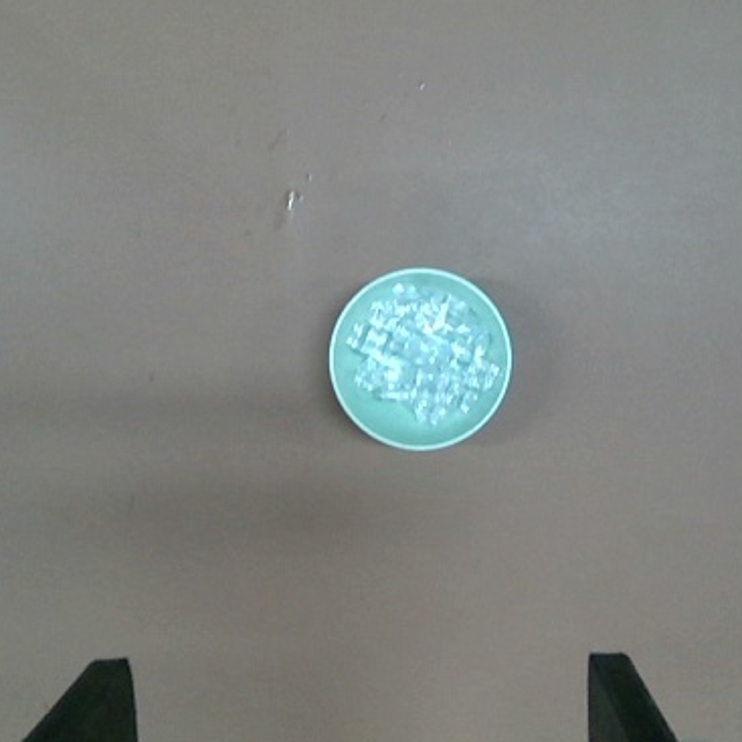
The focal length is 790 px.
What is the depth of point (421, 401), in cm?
61.2
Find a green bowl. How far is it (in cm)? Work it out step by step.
Position in the image: (393, 423)
Endpoints: (330, 359), (510, 359)
Apparent size = 510 - 330 = 180 px
Real size ≈ 13.7 cm
Depth = focal length * real size / apparent size = 790 * 13.7 / 180 = 60.1 cm
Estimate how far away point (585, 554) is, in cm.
65.1
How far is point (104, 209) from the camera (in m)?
0.619
